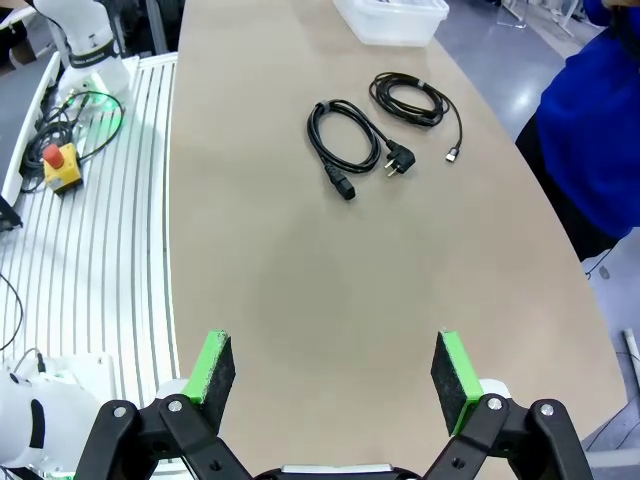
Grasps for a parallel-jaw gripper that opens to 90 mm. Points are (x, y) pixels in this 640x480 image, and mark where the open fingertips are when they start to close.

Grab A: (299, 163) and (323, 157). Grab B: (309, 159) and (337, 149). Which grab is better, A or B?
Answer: B

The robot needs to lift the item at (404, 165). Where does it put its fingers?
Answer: [[312, 157], [332, 150]]

